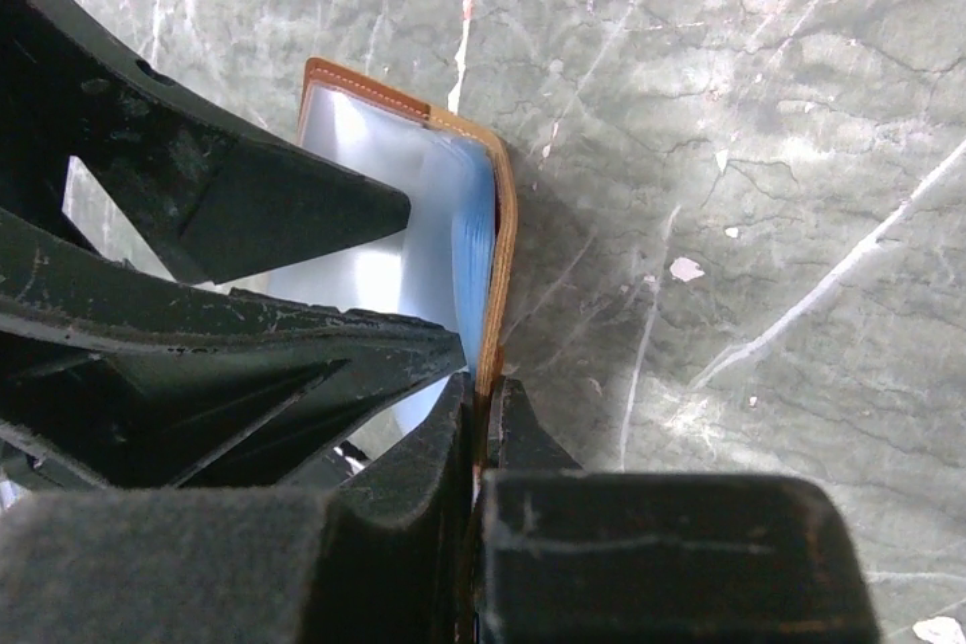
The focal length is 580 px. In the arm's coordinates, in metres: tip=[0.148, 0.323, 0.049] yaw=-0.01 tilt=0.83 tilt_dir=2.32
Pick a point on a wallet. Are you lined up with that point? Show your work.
Wallet: pixel (376, 130)
Spot straight below the gripper: (573, 349)
Offset right in the picture ≈ -0.068 m
Offset up in the picture ≈ 0.064 m
Picture right, in the arm's axes = (cos(yaw), sin(yaw)) = (cos(-0.01), sin(-0.01)) = (1.000, -0.010)
Picture up, in the arm's axes = (-sin(yaw), cos(yaw)) = (0.010, 1.000)
Move = offset right × picture right + offset up × picture up = -0.068 × (1.000, -0.010) + 0.064 × (0.010, 1.000) = (-0.067, 0.065) m
New position = tip + move = (0.148, 0.323) + (-0.067, 0.065) = (0.081, 0.388) m
Length of the move = √((-0.067)² + 0.065²) = 0.093 m
Lined up (within 0.02 m)? 0.093 ≥ 0.02, so no
